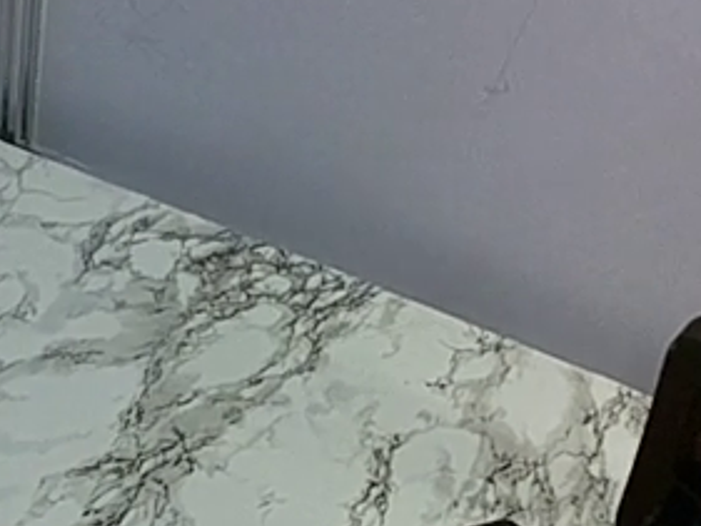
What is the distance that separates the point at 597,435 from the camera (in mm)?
590

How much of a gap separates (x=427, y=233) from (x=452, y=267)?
37 millimetres

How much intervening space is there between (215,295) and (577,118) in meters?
0.307

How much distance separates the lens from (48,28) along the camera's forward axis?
762mm

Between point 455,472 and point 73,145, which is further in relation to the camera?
point 73,145

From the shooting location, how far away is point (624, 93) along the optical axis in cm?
60.3

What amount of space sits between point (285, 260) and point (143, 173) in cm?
20.4

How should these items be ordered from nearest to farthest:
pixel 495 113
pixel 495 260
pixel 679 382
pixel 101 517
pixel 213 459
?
pixel 679 382 < pixel 101 517 < pixel 213 459 < pixel 495 113 < pixel 495 260

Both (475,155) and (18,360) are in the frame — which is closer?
(18,360)

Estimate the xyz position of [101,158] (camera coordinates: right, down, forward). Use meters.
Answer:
(-0.247, -0.105, 0.808)

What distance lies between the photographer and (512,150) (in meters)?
0.657

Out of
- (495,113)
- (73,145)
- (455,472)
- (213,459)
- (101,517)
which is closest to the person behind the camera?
(101,517)

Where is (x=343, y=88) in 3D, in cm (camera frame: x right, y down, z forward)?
(-0.6, -14.4, 68.5)

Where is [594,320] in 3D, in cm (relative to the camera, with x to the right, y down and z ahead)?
(20.7, 4.7, 69.3)

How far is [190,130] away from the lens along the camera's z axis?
75.7 cm

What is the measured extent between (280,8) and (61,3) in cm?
23.2

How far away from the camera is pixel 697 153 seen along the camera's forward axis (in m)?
0.602

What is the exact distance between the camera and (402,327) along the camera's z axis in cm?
64.8

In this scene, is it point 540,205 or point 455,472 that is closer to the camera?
point 455,472

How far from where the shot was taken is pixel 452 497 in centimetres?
50.9

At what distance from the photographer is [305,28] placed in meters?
0.673

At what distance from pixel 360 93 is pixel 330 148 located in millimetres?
58

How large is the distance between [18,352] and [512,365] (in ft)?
1.189
